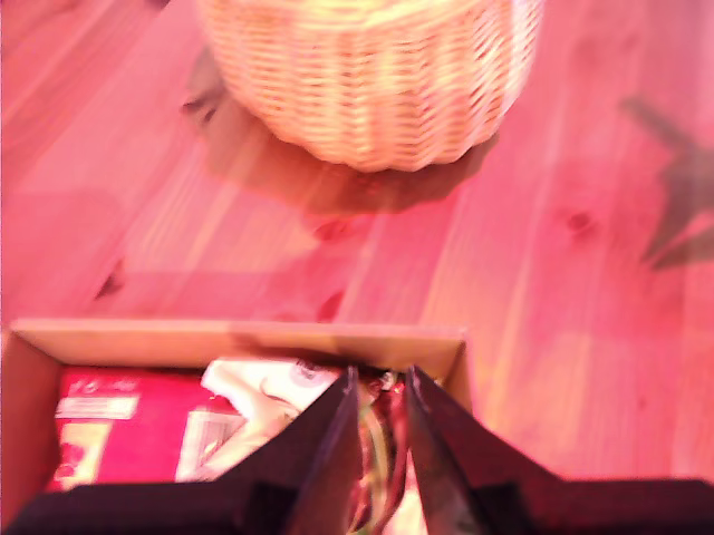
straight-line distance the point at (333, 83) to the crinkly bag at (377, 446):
0.176 m.
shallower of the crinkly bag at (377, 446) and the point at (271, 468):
The point at (271, 468).
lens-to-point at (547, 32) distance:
0.396 m.
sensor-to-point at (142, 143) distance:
0.352 m.
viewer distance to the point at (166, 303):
0.293 m.
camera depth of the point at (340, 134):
0.283 m.
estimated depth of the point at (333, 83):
0.255 m.
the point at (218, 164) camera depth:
0.342 m.
